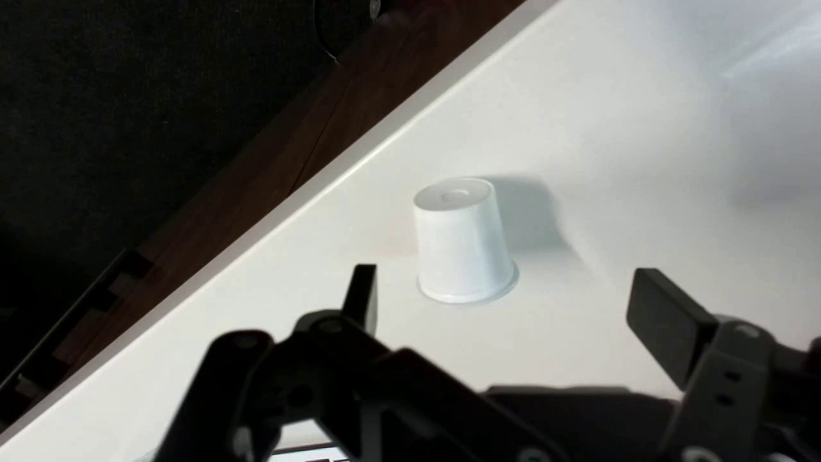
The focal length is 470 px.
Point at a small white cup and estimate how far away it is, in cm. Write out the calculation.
Pixel: (469, 273)
Opposite edges: (462, 178), (469, 303)
Apparent size = sqrt((469 - 462)^2 + (303 - 178)^2) = 125 px
True size ≈ 5.9 cm
Distance from the camera = focal length * true size / apparent size = 470 * 5.9 / 125 = 22.2 cm
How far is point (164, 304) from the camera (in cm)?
31.7
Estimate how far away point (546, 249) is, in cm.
25.3
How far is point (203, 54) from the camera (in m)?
1.060
